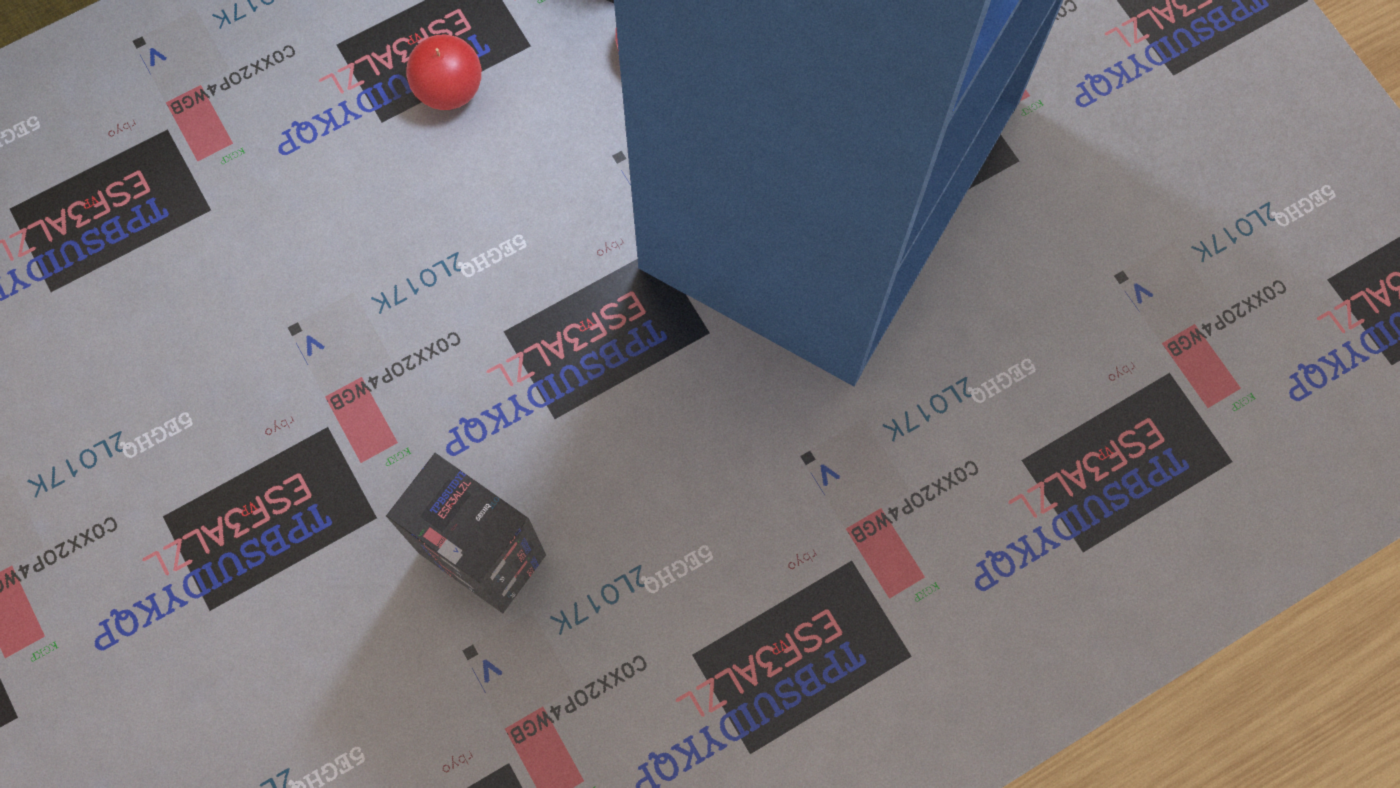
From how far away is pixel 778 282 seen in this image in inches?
48.81

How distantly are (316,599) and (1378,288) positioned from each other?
38.49 inches

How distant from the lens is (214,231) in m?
1.405

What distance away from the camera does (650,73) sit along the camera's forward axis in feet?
3.371

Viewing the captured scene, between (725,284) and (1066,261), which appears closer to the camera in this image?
(725,284)

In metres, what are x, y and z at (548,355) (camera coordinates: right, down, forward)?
(-0.134, -0.034, 1.372)

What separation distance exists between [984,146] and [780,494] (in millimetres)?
376

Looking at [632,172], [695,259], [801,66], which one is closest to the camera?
[801,66]

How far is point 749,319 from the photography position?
1357 millimetres

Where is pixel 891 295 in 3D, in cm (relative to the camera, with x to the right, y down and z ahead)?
(17.0, -8.8, 137.5)

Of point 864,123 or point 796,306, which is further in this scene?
point 796,306

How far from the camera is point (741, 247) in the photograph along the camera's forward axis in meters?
1.216

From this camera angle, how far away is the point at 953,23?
2.578 feet

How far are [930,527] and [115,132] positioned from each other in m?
0.828

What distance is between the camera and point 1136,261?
55.15 inches

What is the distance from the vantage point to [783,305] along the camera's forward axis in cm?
128.0

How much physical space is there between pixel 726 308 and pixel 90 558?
0.586 m

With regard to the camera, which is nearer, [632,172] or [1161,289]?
[632,172]

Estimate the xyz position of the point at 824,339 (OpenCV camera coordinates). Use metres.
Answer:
(0.105, -0.046, 1.299)

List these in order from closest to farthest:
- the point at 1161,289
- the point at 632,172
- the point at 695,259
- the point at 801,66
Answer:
the point at 801,66 → the point at 632,172 → the point at 695,259 → the point at 1161,289

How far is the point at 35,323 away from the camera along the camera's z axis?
4.524 ft

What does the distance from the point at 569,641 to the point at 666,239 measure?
0.347m

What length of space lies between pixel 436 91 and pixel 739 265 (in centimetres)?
34.7
